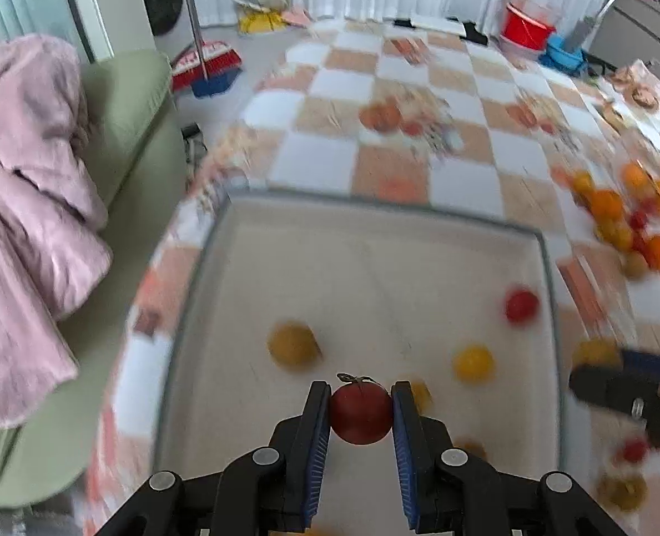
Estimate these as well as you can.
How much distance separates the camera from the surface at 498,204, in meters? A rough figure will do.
Maybe 0.25 meters.
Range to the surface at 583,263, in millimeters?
The camera is 224 millimeters from the surface at 583,263.
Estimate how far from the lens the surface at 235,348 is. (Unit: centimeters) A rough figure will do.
Around 19 centimeters.
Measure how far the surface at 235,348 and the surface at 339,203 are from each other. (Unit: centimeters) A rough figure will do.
I'd say 11 centimeters.
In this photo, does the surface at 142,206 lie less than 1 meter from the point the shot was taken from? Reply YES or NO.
YES
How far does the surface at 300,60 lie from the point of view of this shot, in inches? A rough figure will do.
14 inches from the camera.
